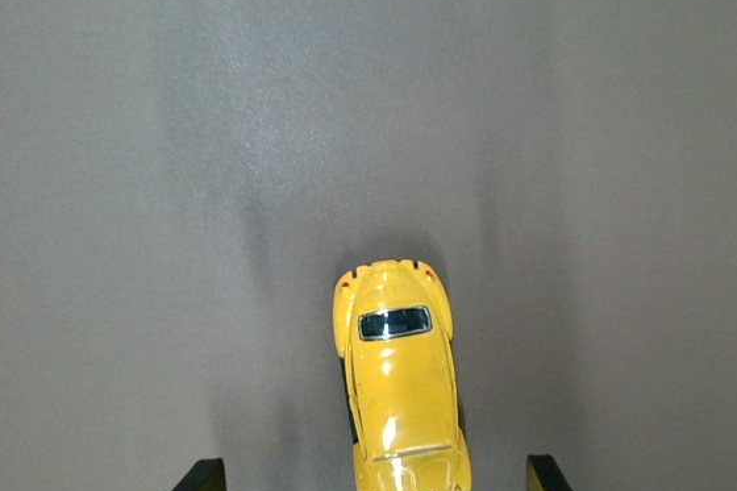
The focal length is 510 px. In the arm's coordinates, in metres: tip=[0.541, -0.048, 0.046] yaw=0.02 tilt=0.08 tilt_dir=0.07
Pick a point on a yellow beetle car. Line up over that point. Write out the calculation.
Yellow beetle car: pixel (392, 321)
Spot straight below the gripper: (377, 433)
Offset right in the picture ≈ 0.007 m
Offset up in the picture ≈ 0.040 m
Picture right, in the arm's axes = (cos(yaw), sin(yaw)) = (cos(0.02), sin(0.02)) = (1.000, 0.020)
Picture up, in the arm's axes = (-sin(yaw), cos(yaw)) = (-0.020, 1.000)
Move = offset right * picture right + offset up * picture up = 0.007 * (1.000, 0.020) + 0.040 * (-0.020, 1.000) = (0.006, 0.040) m
Target = tip + move = (0.541, -0.048) + (0.006, 0.040) = (0.547, -0.008) m
Distance to move = sqrt(0.006^2 + 0.040^2) = 0.040 m
Lined up to begin with (within 0.02 m)? 0.040 >= 0.02, so no
